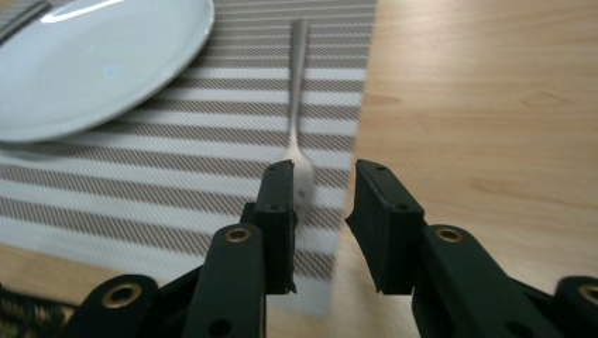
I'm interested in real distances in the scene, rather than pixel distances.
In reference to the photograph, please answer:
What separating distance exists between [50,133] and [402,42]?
23.5 cm

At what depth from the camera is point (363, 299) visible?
12.4 cm

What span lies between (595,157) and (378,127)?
9.9 cm

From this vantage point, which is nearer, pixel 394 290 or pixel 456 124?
pixel 394 290

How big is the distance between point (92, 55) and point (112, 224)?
17.9 centimetres

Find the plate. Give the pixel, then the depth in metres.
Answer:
(90, 64), 0.255 metres

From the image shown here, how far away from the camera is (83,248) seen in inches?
6.27

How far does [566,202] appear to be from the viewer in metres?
0.13

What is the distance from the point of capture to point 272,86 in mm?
205

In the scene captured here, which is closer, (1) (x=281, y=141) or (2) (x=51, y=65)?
(1) (x=281, y=141)

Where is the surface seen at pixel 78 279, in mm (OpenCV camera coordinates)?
(-108, 54, 150)

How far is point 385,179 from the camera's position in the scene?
8.8 centimetres

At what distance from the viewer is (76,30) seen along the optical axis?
0.29m

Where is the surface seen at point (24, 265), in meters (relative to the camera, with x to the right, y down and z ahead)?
(-0.144, 0.050, 0.160)

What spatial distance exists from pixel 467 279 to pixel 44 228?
0.21 meters

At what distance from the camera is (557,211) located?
130mm

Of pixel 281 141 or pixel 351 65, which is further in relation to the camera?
pixel 351 65

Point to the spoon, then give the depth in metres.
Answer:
(294, 123), 0.182 metres

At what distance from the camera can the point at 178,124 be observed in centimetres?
20.0
